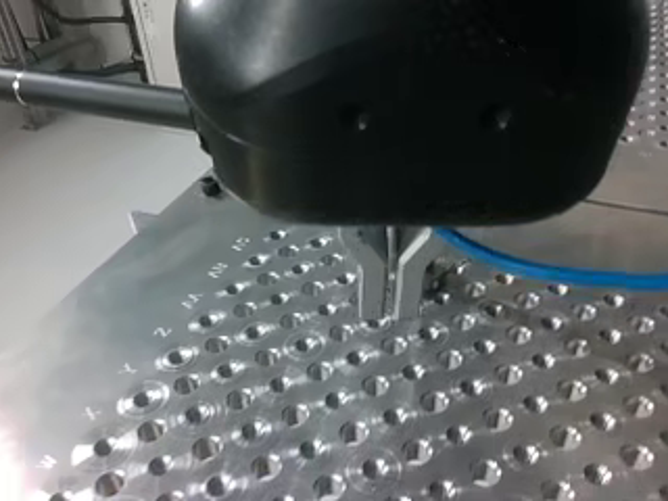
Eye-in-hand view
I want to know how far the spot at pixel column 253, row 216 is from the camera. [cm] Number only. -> 30.0
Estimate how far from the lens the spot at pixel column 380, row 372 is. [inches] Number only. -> 8.5
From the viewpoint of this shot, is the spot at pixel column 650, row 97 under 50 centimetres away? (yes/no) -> Yes
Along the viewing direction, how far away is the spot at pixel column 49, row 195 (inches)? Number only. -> 69.1
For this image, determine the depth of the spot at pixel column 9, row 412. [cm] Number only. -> 20.9
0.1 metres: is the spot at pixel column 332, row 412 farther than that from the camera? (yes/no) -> Yes
